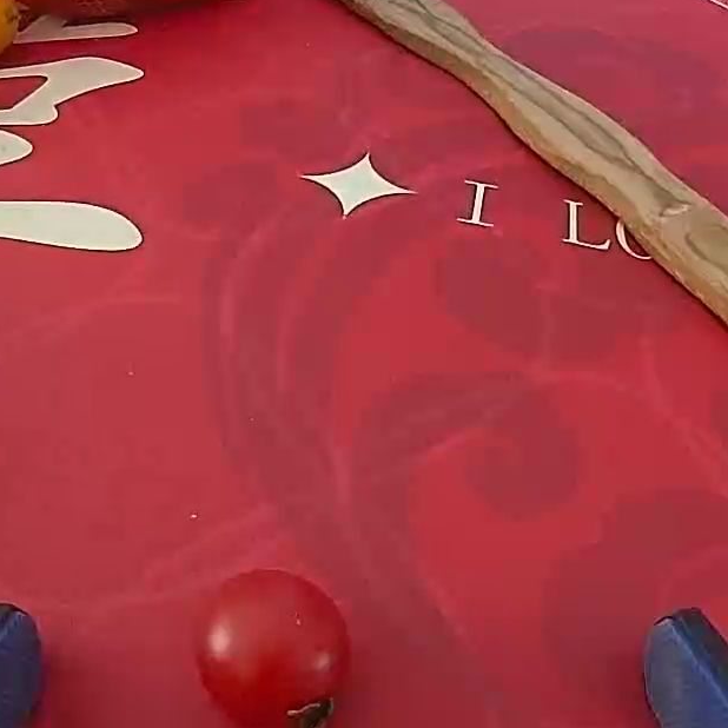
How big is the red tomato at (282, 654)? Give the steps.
Physical span ≈ 2.3 cm
Opposite edges: (197, 626), (344, 675)
Span in the image = √((344 − 197)² + (675 − 626)²) = 155 px
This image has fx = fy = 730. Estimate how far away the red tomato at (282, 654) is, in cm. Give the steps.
Depth = focal length × physical span / span in the image = 730 × 2.3 / 155 = 10.8 cm
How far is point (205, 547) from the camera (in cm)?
12.5
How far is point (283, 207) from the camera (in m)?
0.180
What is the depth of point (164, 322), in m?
0.157
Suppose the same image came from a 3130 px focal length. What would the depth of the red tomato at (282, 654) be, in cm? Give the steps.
Depth = focal length × physical span / span in the image = 3130 × 2.3 / 155 = 46.4 cm
